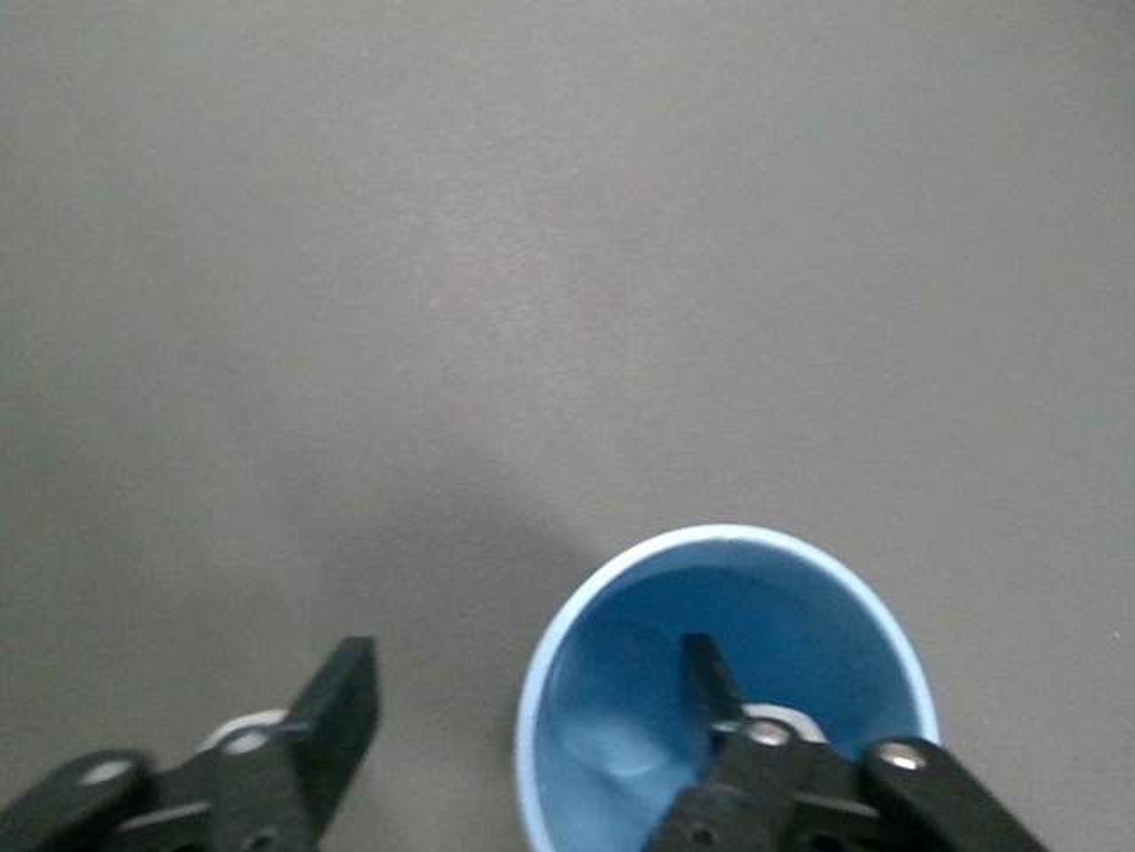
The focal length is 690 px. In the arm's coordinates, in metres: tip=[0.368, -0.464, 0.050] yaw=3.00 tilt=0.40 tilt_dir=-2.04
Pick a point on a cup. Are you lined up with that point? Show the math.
Cup: pixel (612, 712)
Going straight down, the gripper lands at: (529, 693)
Offset right in the picture ~ 0.031 m
Offset up in the picture ~ -0.011 m
Picture right, in the arm's axes = (cos(yaw), sin(yaw)) = (cos(3.00), sin(3.00)) = (-0.990, 0.141)
Picture up, in the arm's axes = (-sin(yaw), cos(yaw)) = (-0.141, -0.990)
Move = offset right * picture right + offset up * picture up = 0.031 * (-0.990, 0.141) + (-0.011) * (-0.141, -0.990) = (-0.029, 0.015) m
New position = tip + move = (0.368, -0.464) + (-0.029, 0.015) = (0.339, -0.449) m
Distance to move = sqrt((-0.029)**2 + 0.015**2) = 0.033 m
Lined up (within 0.02 m)? 0.033 >= 0.02, so no
